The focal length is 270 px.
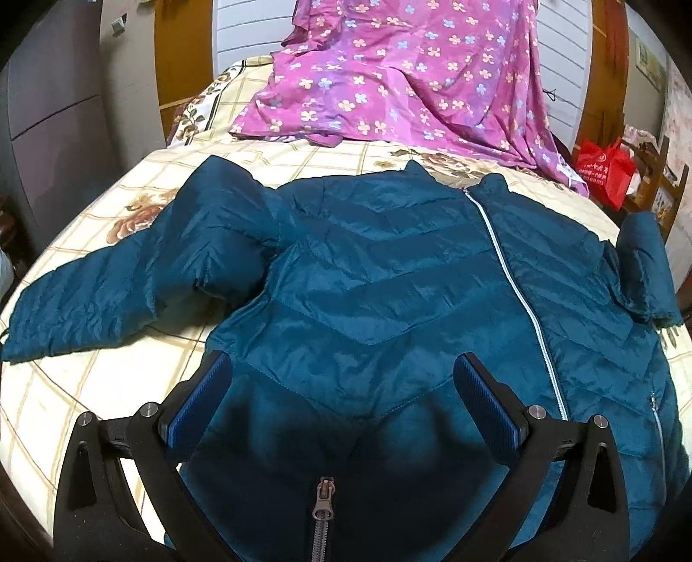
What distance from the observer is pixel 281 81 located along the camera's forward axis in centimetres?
55.6

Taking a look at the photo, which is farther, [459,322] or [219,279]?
[459,322]

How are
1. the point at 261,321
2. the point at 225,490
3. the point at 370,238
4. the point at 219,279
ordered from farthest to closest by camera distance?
the point at 370,238 → the point at 261,321 → the point at 219,279 → the point at 225,490

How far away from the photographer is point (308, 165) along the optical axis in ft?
1.52

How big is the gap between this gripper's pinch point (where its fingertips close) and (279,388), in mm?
49

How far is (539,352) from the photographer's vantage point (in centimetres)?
17.0

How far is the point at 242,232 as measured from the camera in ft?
0.60

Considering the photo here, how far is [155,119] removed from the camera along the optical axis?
0.94 meters

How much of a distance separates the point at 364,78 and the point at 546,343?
78.4 cm

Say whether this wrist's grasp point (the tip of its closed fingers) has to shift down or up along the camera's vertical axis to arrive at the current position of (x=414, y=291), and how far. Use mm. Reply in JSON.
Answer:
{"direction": "up", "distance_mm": 28}

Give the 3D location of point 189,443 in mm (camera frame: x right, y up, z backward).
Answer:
(-49, -51, -63)

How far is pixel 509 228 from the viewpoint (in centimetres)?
29.9

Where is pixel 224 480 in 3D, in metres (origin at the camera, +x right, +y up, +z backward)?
(-0.063, -0.105, -0.102)

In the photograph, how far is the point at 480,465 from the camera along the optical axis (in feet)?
0.36

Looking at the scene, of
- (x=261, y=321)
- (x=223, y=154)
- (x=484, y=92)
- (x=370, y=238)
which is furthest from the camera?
(x=484, y=92)

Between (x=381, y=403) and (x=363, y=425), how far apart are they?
17 millimetres

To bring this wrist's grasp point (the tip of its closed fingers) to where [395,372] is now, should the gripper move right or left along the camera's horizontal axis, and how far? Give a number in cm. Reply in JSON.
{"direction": "right", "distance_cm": 3.3}

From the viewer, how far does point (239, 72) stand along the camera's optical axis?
706 mm

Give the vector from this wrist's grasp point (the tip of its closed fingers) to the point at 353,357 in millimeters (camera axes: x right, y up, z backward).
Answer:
(7, -13, -35)

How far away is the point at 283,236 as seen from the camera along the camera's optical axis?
219 millimetres

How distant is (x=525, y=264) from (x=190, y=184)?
0.37 meters

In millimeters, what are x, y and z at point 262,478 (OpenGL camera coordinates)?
(-42, -103, -108)

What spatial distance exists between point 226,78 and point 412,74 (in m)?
0.67

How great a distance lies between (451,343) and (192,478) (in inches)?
7.37

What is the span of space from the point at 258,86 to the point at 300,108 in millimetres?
266

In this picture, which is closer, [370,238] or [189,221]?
[189,221]

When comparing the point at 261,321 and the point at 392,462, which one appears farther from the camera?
the point at 261,321
